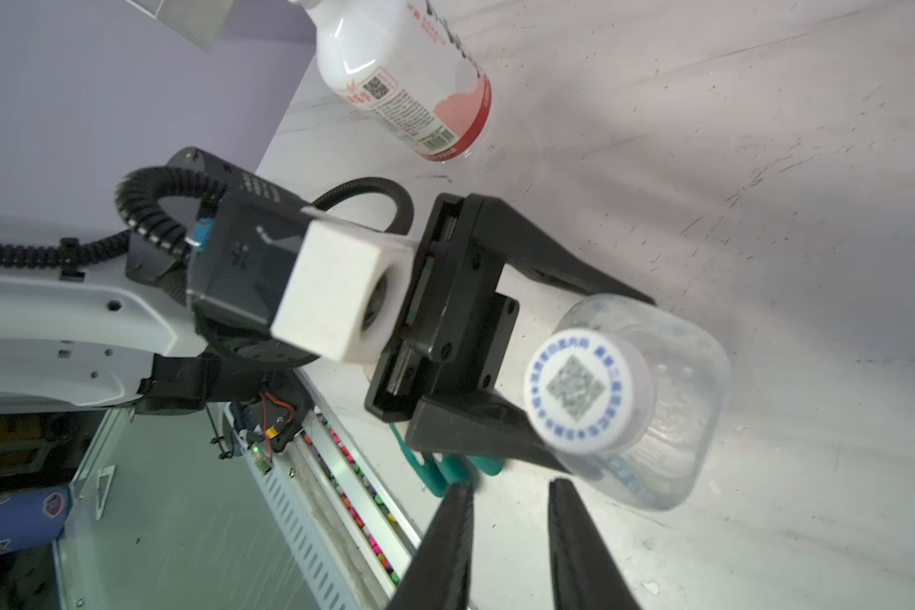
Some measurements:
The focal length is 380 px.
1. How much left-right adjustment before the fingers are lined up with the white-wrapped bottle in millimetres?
left 61
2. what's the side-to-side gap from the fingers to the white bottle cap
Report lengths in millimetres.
right 19
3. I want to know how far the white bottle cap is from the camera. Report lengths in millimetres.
95
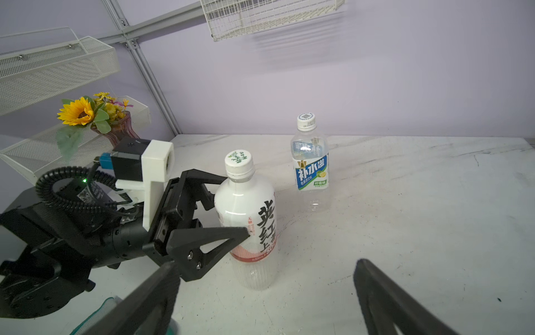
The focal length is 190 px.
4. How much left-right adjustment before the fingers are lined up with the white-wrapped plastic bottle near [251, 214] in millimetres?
left 15
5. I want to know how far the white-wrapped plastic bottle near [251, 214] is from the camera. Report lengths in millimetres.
203
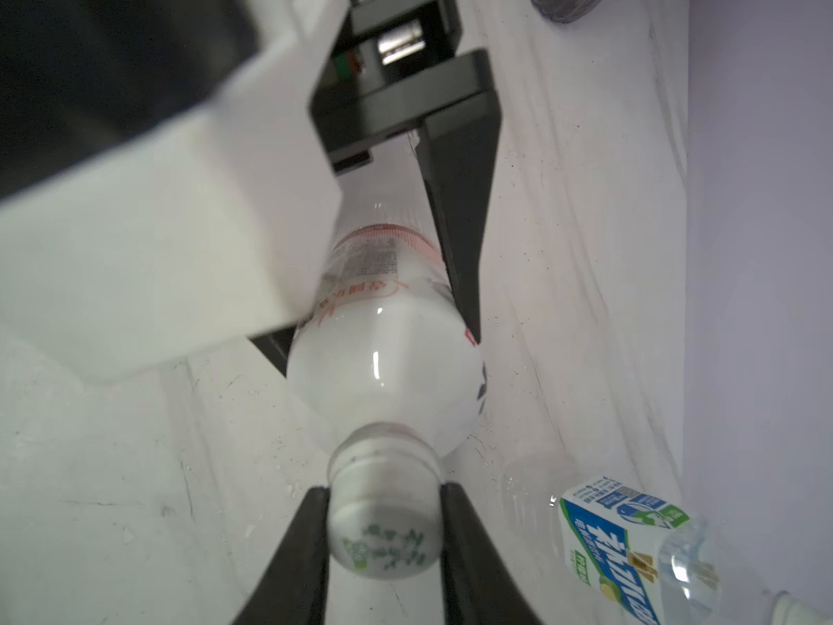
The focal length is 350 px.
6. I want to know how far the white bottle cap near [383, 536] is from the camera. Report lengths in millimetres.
79
